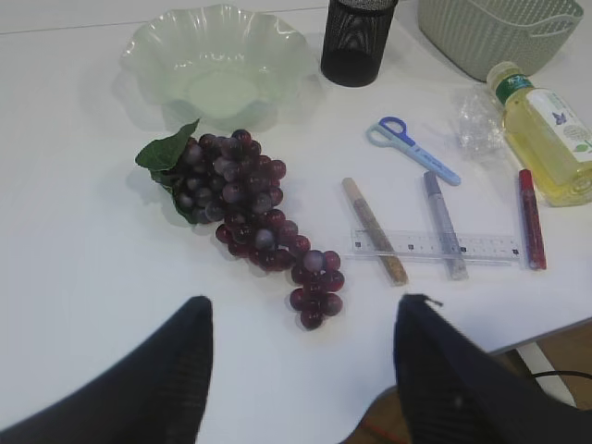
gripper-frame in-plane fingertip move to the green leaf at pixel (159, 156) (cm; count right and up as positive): (-13, -3)
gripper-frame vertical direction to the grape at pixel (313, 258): down
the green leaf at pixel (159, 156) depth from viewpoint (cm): 41
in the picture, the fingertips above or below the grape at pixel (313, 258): below
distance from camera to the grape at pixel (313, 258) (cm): 38
